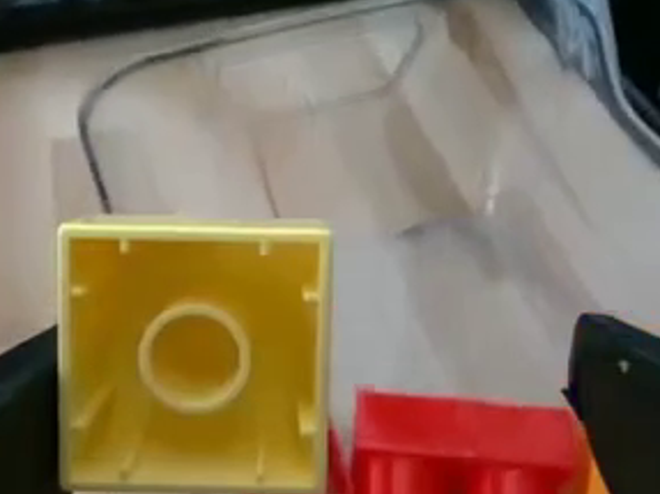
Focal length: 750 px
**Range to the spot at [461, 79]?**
38.5 cm.

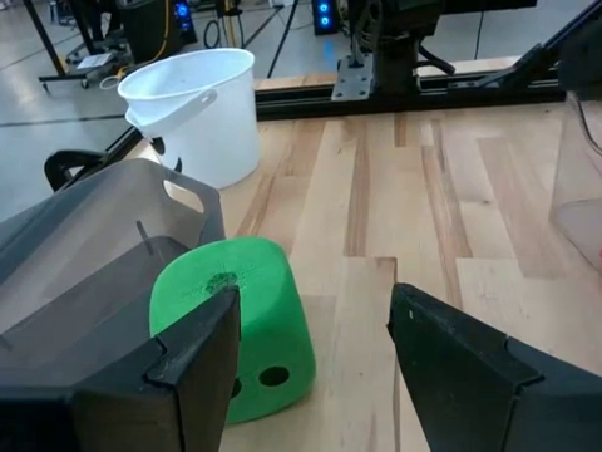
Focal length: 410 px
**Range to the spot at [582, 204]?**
30.3 cm.

